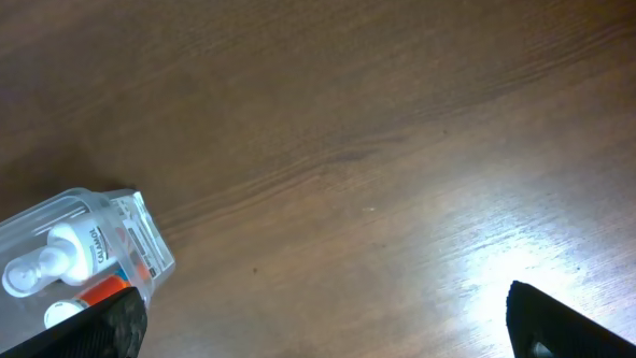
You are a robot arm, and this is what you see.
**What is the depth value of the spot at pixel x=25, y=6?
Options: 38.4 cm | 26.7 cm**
38.4 cm

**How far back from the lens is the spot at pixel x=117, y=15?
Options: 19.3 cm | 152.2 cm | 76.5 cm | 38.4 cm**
38.4 cm

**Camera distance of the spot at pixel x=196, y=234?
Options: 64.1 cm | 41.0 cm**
41.0 cm

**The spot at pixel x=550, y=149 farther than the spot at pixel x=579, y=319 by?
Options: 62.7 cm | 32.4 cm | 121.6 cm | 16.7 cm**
32.4 cm

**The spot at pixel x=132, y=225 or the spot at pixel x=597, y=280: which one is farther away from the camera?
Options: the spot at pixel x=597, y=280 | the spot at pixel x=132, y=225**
the spot at pixel x=597, y=280

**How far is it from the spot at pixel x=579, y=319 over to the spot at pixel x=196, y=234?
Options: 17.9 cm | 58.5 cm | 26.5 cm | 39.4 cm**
39.4 cm

